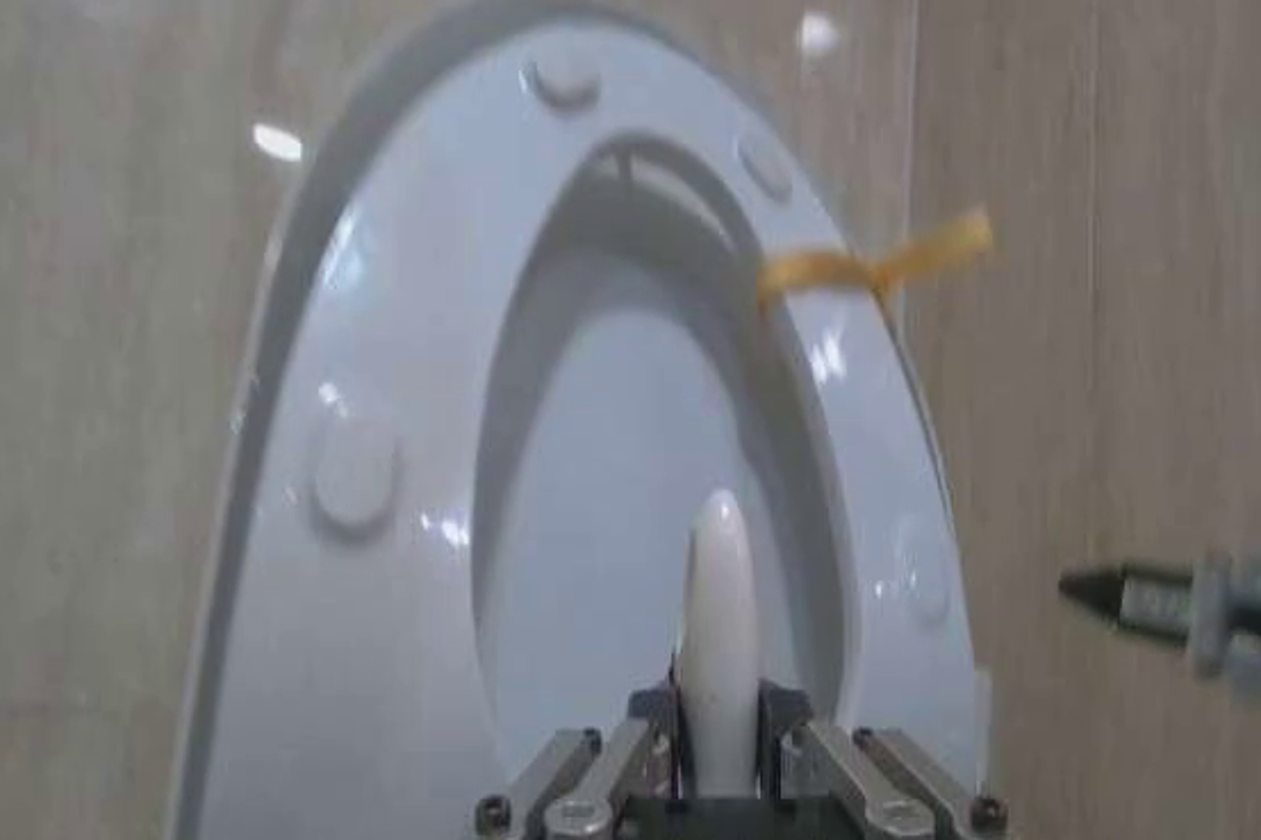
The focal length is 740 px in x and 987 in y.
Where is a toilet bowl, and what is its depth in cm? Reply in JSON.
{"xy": [426, 488], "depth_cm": 29.9}
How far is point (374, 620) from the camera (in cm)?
27.0
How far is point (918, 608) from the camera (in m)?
0.41
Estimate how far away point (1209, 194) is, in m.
0.64
